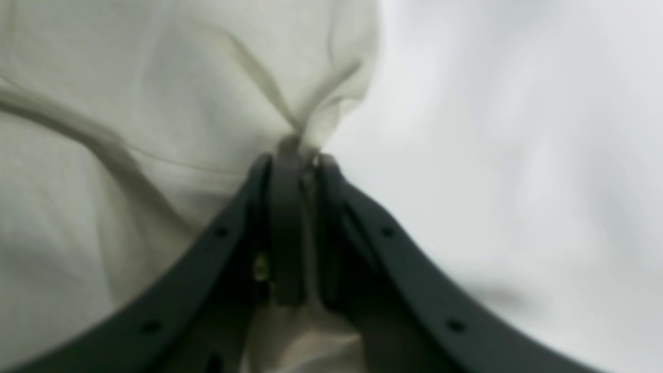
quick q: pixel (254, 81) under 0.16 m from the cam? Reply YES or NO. YES
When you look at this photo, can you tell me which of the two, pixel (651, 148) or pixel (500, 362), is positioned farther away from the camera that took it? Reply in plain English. It's pixel (651, 148).
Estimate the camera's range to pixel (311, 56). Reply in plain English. 0.127 m.
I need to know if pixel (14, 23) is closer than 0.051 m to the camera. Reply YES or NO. NO
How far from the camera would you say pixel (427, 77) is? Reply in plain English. About 0.138 m from the camera.
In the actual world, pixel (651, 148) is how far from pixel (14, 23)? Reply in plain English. approx 0.233 m
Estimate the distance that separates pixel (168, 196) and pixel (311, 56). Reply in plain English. 0.070 m or so.
